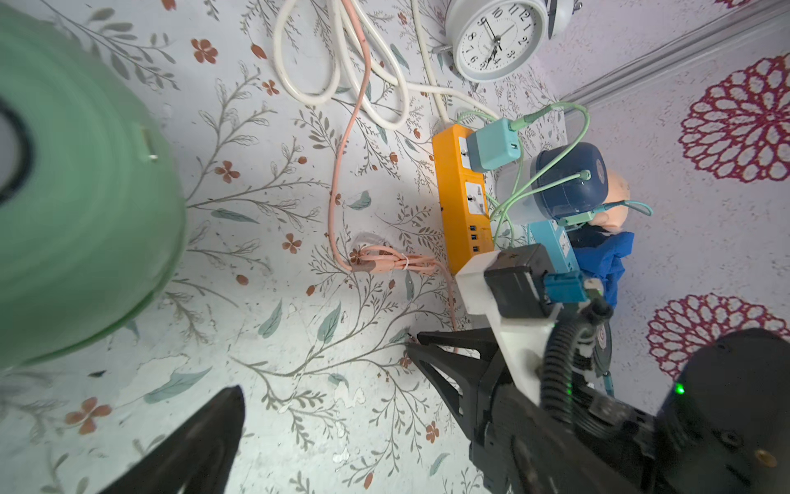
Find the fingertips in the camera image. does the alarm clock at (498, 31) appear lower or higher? The alarm clock at (498, 31) is higher in the camera image.
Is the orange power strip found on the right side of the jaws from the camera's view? yes
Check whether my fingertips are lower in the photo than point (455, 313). Yes.
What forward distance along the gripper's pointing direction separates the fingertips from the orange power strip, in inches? For the fingertips to be even with the orange power strip, the arm must advance 9.1 inches.
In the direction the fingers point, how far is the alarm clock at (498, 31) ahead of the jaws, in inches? The gripper's remaining advance to be level with the alarm clock at (498, 31) is 12.6 inches.
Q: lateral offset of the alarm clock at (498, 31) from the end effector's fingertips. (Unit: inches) The arm's lateral step to align the jaws with the alarm clock at (498, 31) is 5.5 inches right.
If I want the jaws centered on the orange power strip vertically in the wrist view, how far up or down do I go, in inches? To line the gripper up with the orange power strip in its own frame, it must move 0.2 inches up.
